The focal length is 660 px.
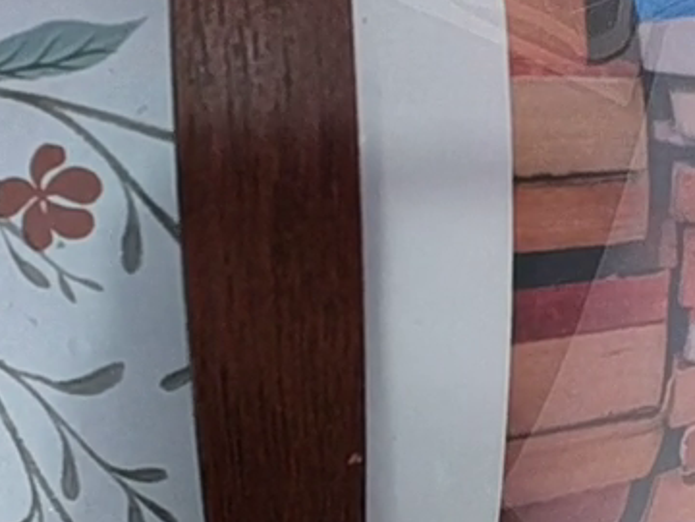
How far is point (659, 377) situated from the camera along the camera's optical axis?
0.346 ft

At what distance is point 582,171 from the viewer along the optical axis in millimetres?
99

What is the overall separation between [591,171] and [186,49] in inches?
2.52

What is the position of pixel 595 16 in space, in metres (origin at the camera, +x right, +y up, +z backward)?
(0.040, 0.040, -0.097)

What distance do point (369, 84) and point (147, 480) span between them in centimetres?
6.7

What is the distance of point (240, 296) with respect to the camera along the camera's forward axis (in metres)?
0.076

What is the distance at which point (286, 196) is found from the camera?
76 millimetres

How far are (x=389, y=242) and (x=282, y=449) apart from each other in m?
0.032

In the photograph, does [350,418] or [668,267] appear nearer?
[350,418]

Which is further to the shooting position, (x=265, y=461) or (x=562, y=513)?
(x=562, y=513)

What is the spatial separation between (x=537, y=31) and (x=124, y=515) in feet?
0.325

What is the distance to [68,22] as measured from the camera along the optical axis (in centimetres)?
8.4

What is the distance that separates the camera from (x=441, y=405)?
9.7 centimetres

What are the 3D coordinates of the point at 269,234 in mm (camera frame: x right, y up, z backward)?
(-9, 3, -76)

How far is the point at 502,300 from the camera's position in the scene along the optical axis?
0.319ft

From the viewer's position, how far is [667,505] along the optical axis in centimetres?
11.1

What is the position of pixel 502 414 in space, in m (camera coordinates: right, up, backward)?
(0.025, -0.024, -0.100)

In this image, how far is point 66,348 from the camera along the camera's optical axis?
0.089 metres

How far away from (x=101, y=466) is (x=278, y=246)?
0.155 feet
